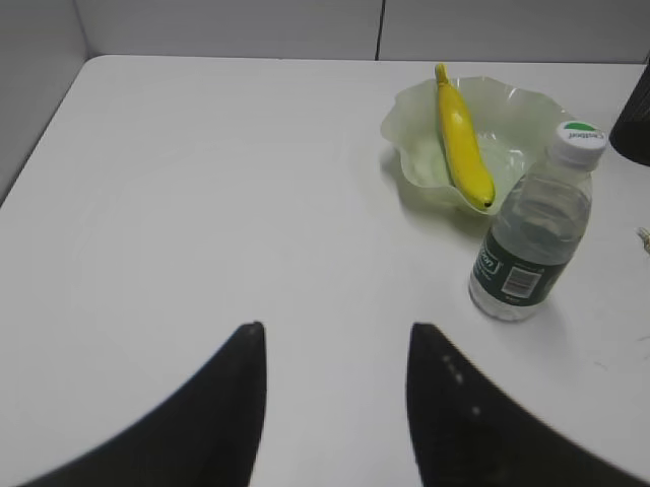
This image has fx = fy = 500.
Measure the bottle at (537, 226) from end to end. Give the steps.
Actual size ≈ 16.4 cm
Edges: (493, 316), (589, 124)
Size in pixels = sqrt((589 - 493)^2 + (316 - 124)^2) = 215 px
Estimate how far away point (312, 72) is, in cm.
67.3
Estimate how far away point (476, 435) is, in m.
0.073
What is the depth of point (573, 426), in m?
0.355
